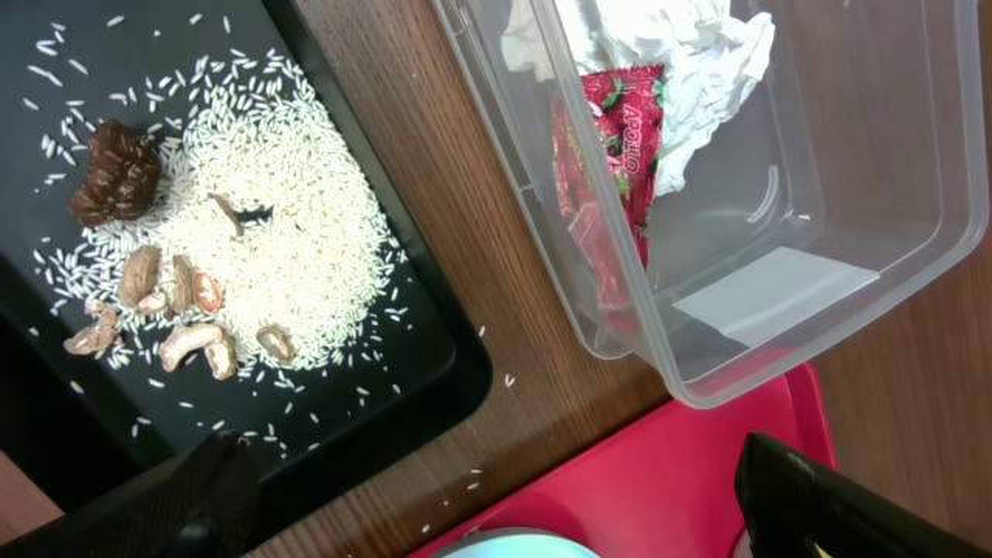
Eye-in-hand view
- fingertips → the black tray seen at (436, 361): 0.191 metres
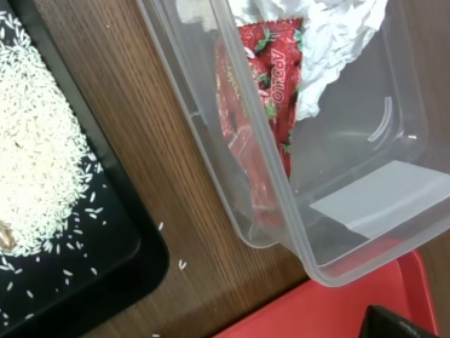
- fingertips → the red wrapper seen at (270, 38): 0.212 metres
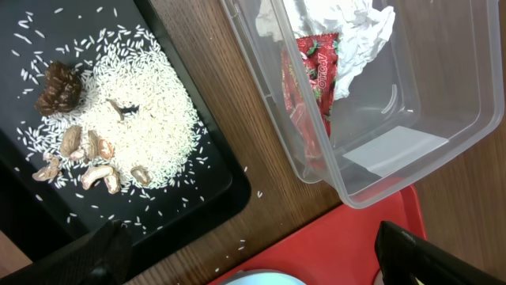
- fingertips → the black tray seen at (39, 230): 0.243 metres
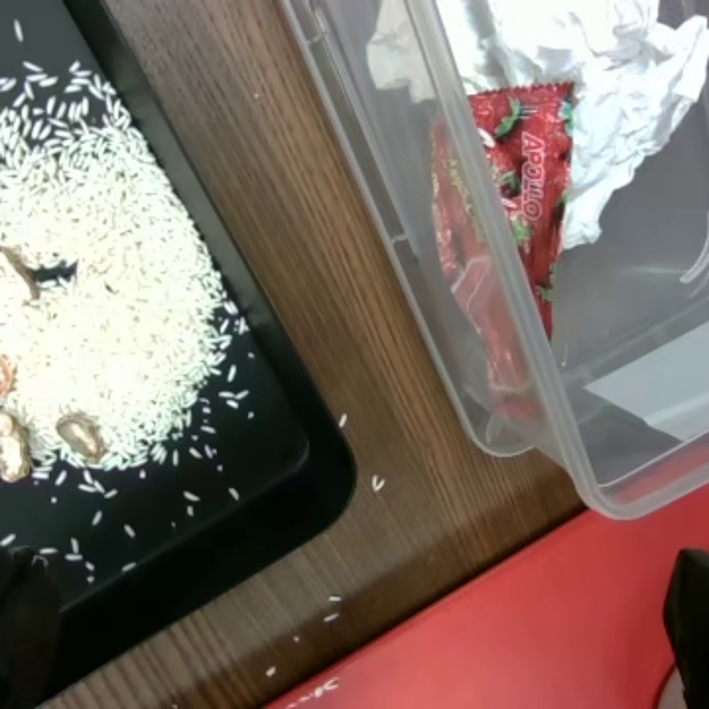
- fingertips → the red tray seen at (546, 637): 0.295 metres
